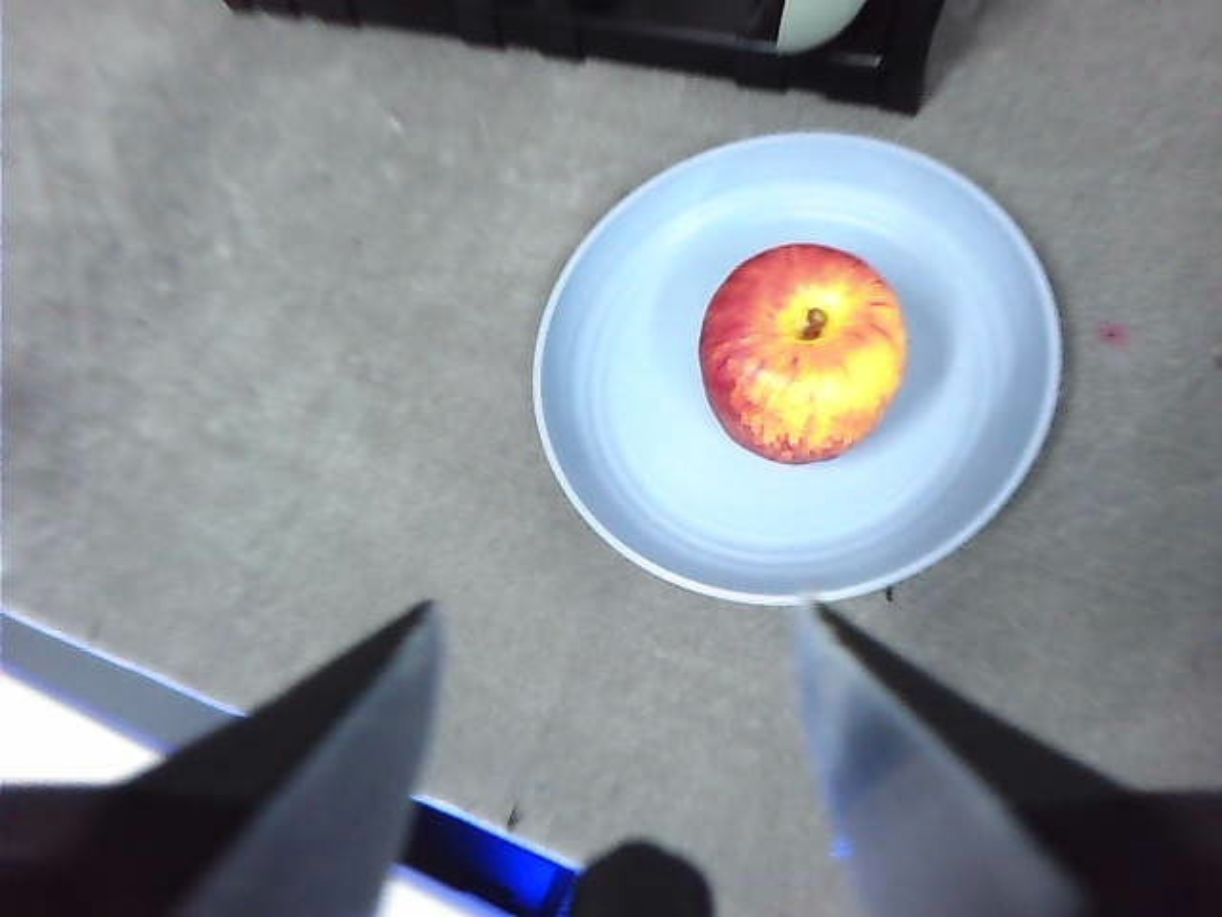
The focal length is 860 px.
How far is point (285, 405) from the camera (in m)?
0.408
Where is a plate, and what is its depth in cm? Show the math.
Location: (728, 524)
Edge pixels: (535, 368), (1058, 368)
Size in the image = 1058 − 535 = 523 px
Actual size ≈ 19.6 cm
Depth = focal length × actual size ÷ size in the image = 860 × 19.6 ÷ 523 = 32.2 cm
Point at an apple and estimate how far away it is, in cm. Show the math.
Location: (804, 339)
Edge pixels: (802, 245), (802, 461)
Size in the image = 461 − 245 = 216 px
Actual size ≈ 7.5 cm
Depth = focal length × actual size ÷ size in the image = 860 × 7.5 ÷ 216 = 29.9 cm
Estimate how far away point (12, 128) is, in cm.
52.2
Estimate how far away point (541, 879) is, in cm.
31.2
